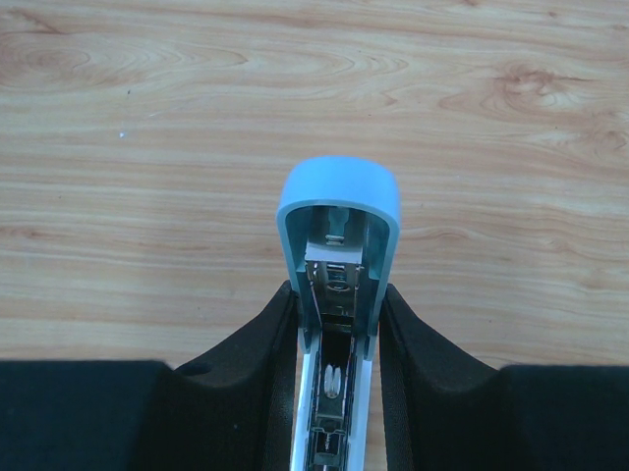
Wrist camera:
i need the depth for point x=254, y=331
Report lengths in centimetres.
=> Approximately 10.0 centimetres.
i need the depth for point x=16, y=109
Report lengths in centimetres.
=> It's 24.0 centimetres away.
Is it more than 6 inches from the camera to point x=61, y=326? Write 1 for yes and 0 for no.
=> 1
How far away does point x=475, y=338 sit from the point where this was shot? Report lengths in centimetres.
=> Estimated at 20.0 centimetres.
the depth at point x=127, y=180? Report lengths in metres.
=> About 0.227 metres from the camera.
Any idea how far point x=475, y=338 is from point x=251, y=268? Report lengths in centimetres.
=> Somewhere around 11.5 centimetres.
